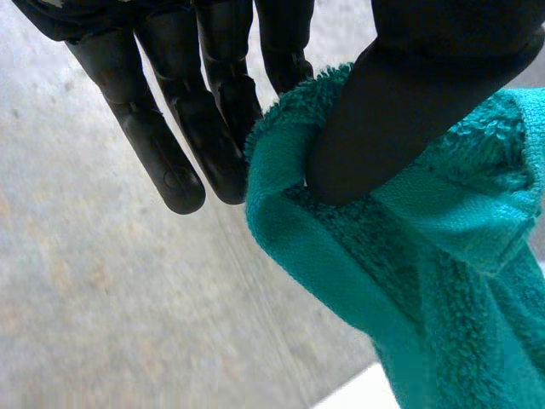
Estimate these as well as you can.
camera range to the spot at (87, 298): 58.0cm
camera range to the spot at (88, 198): 61.4cm
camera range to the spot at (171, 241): 64.1cm
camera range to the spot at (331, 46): 85.2cm
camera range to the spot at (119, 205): 62.7cm
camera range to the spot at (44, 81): 63.2cm
